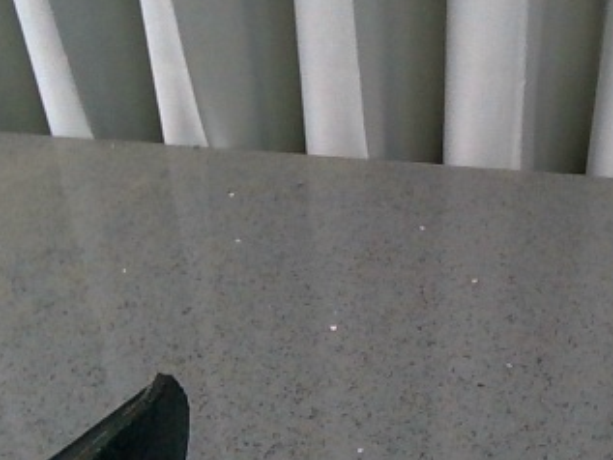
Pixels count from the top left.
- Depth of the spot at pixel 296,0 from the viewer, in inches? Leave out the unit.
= 25
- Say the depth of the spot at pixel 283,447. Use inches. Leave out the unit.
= 16
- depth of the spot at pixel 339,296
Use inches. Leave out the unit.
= 21
